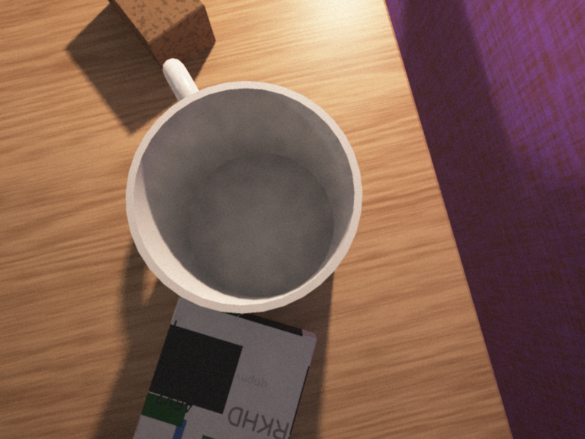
Prompt: camera to the point at (211,267) distance pls
Answer in centimeters. Use a full sentence.
Response: From where the picture was taken, the point at (211,267) is about 24.5 cm away.

Prompt: how about the mug located at (242,194), is it farther than 60 cm from the camera
Response: No

Prompt: Camera distance of the point at (199,183)? Answer in centimeters. Use a full sentence.
Response: The point at (199,183) sits 24.8 cm from the camera.

Prompt: What depth does the camera see the point at (205,323) at? Answer in centimeters. Use a full sentence.
Response: The range from the camera to the point at (205,323) is 21.7 cm.

Prompt: Which is closer: the point at (214,169), the point at (213,417)? Use a full sentence.
Response: Looking at the point at (214,169) and the point at (213,417), what sits nearer the lens is the point at (213,417).

Prompt: Could you estimate how far the point at (326,287) is from the camera? Answer in centimeters. Use a full sentence.
Response: The estimated depth of the point at (326,287) from the camera is 24.7 cm.

Prompt: Depth to the point at (568,314), please. Answer in centimeters. Use a full sentence.
Response: From the viewpoint of this photo, the point at (568,314) is 26.7 cm away.

